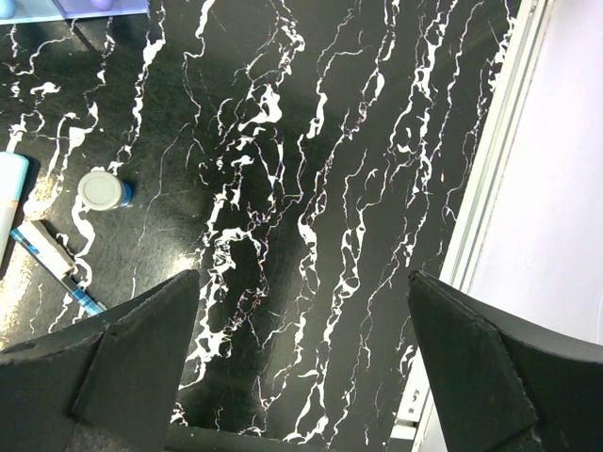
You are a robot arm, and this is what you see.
Input: which of the surface at (399, 402) and the surface at (30, 313) does the camera see from farther away
A. the surface at (399, 402)
B. the surface at (30, 313)
Output: A. the surface at (399, 402)
Input: What's the camera's distance to the surface at (141, 285)?
A. 28.0 inches
B. 53.8 inches
C. 14.5 inches
D. 7.6 inches
Output: C. 14.5 inches
Input: closer to camera: the surface at (365, 347) or the surface at (462, 345)?
A. the surface at (365, 347)
B. the surface at (462, 345)
Output: B. the surface at (462, 345)
Input: Give me the depth of the surface at (211, 202).
A. 151.2 inches
B. 32.4 inches
C. 70.0 inches
D. 15.0 inches
Output: D. 15.0 inches
Input: How far away from the viewer does the surface at (448, 42) sit?
A. 58.9 inches
B. 108.6 inches
C. 17.3 inches
D. 31.9 inches
Output: C. 17.3 inches
Input: How far is the surface at (211, 202) from the surface at (448, 42)?
A. 61.7 inches
B. 6.2 inches
C. 13.3 inches
D. 28.7 inches
Output: C. 13.3 inches
